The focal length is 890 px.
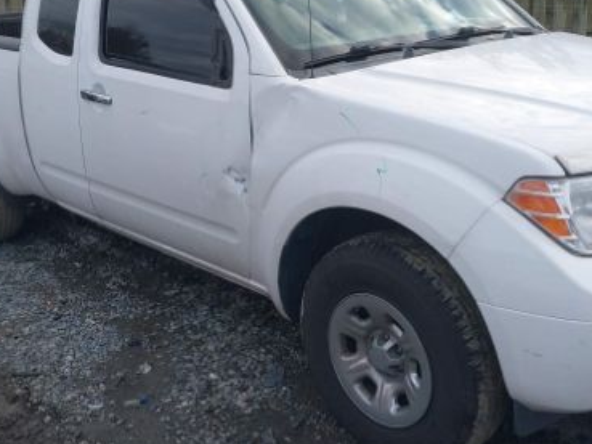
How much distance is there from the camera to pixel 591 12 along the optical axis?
9494 millimetres

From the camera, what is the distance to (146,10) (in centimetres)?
407

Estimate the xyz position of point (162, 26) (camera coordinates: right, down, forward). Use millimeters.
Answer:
(-591, -870, 3964)

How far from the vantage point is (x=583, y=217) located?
102 inches

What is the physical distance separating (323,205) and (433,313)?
579 millimetres

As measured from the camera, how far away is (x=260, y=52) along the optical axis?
11.3 feet

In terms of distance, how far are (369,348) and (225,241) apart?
2.89ft

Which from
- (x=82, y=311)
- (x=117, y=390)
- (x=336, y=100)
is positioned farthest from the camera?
(x=82, y=311)

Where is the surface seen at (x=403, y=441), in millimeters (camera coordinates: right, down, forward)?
(372, 758, 3106)

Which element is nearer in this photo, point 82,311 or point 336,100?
point 336,100

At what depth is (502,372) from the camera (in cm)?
275

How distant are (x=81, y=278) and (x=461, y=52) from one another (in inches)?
107

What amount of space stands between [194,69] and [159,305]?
1.50m

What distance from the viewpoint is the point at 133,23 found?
4.14 meters

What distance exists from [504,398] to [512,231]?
0.61 meters

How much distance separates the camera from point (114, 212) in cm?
445

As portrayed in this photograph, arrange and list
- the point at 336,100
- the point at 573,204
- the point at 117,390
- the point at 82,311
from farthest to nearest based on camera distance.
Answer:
the point at 82,311 > the point at 117,390 > the point at 336,100 > the point at 573,204

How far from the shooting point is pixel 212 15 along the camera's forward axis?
12.1 ft

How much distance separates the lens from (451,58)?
139 inches

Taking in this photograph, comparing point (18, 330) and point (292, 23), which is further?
point (18, 330)

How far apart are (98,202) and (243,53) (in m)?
1.42

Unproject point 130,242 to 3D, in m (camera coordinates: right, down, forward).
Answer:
(-1.04, 0.13, 5.73)

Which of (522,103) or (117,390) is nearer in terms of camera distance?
(522,103)
